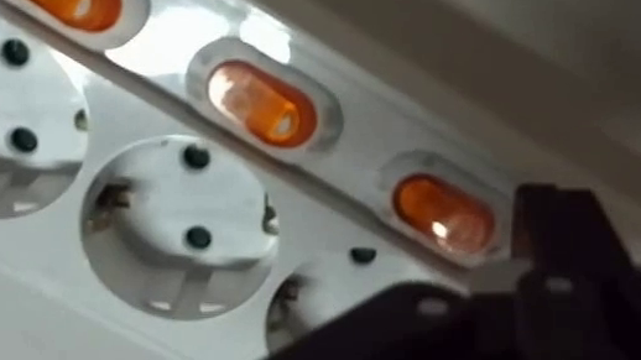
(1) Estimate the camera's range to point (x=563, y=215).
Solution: 5.9 inches
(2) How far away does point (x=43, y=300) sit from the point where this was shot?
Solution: 9.4 inches
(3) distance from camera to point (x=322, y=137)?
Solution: 7.0 inches
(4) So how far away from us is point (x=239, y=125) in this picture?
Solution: 7.0 inches
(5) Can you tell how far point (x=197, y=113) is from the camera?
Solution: 7.1 inches
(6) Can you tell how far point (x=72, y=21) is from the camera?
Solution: 6.8 inches
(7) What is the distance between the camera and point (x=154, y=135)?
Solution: 7.1 inches
